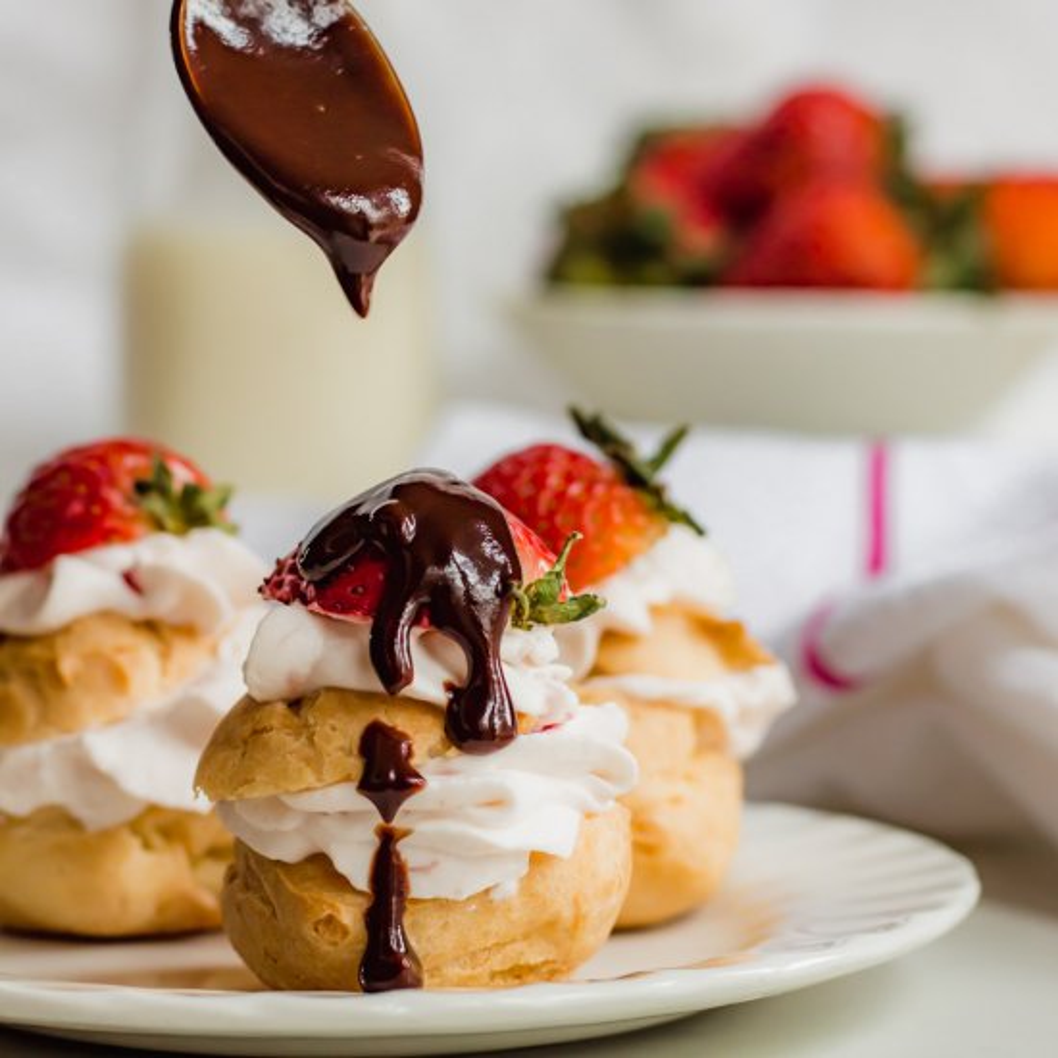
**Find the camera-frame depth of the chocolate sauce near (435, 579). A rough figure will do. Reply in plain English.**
That's 50 cm.

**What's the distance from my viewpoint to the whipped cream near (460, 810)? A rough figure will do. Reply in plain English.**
51 cm, roughly.

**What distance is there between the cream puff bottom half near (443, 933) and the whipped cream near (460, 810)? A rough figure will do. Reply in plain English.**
About 2 cm, straight-line.

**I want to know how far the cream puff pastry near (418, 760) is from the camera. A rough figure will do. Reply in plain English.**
The camera is 51 cm from the cream puff pastry near (418, 760).

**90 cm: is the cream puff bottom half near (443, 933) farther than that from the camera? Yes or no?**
No

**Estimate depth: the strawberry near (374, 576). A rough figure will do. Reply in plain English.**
It's 51 cm away.

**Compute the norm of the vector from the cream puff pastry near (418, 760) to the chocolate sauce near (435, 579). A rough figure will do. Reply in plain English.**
About 3 cm, straight-line.

